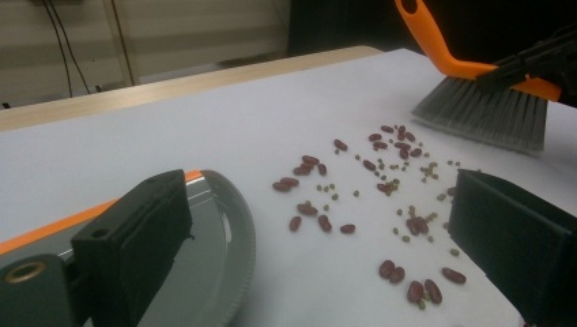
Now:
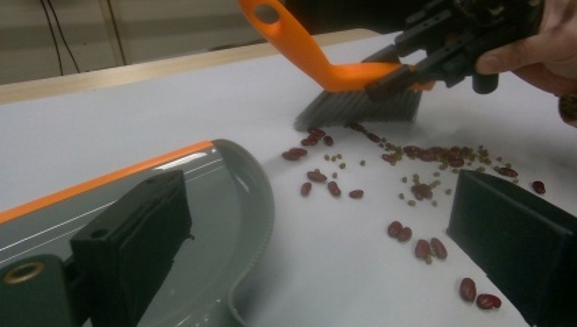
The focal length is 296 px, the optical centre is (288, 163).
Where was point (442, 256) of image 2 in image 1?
[437, 301]
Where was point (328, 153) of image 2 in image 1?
[321, 183]
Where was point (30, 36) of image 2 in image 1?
[41, 53]
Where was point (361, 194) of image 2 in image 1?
[352, 229]
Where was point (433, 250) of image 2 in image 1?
[427, 293]
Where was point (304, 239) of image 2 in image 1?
[290, 280]
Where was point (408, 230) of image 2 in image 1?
[401, 271]
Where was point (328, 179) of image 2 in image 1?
[319, 212]
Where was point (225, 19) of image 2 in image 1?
[230, 35]
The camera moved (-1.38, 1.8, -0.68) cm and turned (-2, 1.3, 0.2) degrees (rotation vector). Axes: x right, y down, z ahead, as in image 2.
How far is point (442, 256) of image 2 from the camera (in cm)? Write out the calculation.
Same point in image 1: (437, 301)
Lens distortion: small
With the camera's turn undone = (437, 301) rotated by (2, -1.3, -0.2) degrees = (427, 287)
Parallax in y = 287 − 256 = 31 px
Pixels from centre = 287 − 163 = 124 px
Depth = (focal length × move down − pixels from centre × move ahead) ÷ parallax = (296 × 1.8 − 124 × (-0.68)) ÷ 31 = (532.8 − (-84.32)) ÷ 31 = 617.12 ÷ 31 = 19.9 cm
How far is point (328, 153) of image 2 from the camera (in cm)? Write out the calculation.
Same point in image 1: (321, 183)
Lens distortion: small
With the camera's turn undone = (321, 183) rotated by (2, -1.3, -0.2) degrees = (314, 173)
Parallax in y = 173 − 153 = 20 px
Pixels from centre = 173 − 163 = 10 px
Depth = (focal length × move down − pixels from centre × move ahead) ÷ parallax = (296 × 1.8 − 10 × (-0.68)) ÷ 20 = (532.8 − (-6.8)) ÷ 20 = 539.6 ÷ 20 = 27.0 cm
